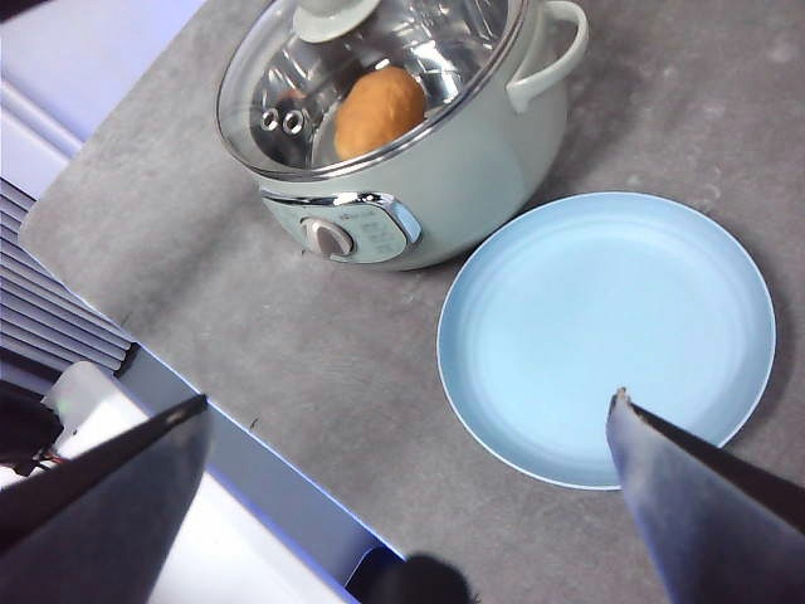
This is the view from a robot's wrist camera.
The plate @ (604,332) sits thirty-seven centimetres from the camera.
